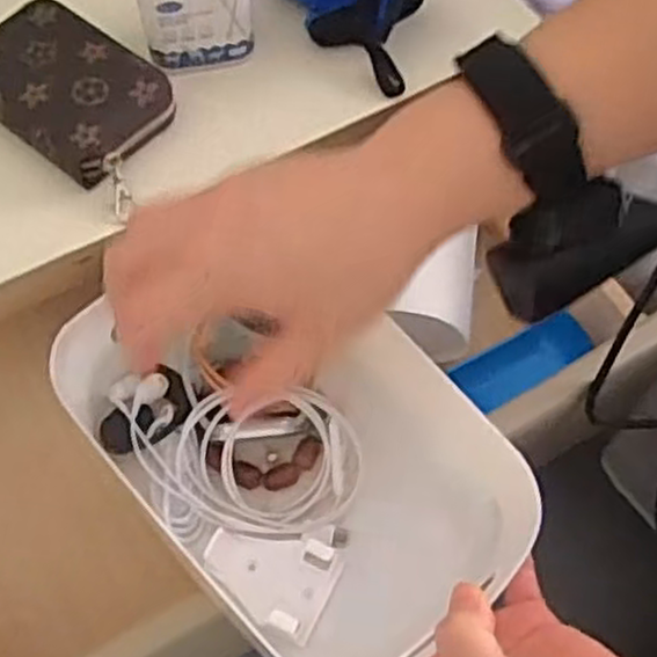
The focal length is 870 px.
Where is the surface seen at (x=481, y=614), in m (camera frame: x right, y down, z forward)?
(0.059, 0.110, 0.330)

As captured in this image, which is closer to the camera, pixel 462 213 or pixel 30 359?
pixel 462 213

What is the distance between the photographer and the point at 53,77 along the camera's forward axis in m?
0.494

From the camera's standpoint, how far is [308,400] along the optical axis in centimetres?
42.5

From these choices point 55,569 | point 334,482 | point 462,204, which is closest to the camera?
point 462,204

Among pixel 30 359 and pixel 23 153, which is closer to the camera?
pixel 23 153

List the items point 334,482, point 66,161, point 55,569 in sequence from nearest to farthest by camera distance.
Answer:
point 334,482 → point 66,161 → point 55,569

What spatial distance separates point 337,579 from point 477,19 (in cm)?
37.5

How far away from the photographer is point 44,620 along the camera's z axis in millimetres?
518

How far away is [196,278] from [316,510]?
5.64 inches

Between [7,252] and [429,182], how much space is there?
26.6cm

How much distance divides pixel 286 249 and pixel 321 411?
11.8 cm

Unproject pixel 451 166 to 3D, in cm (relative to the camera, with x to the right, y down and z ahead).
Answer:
(4.6, -6.0, 32.5)

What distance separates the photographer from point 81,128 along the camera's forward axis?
0.475 metres

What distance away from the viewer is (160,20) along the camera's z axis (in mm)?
503

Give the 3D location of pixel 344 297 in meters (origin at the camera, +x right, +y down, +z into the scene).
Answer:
(0.006, -0.012, 0.343)

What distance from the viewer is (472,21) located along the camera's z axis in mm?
577

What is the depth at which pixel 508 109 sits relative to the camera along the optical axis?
1.140 ft

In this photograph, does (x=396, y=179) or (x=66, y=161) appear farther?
(x=66, y=161)

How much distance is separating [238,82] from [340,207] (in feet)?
0.769

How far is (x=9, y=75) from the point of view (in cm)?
49.7

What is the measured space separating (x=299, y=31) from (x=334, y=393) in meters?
0.247

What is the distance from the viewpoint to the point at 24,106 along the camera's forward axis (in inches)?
19.26
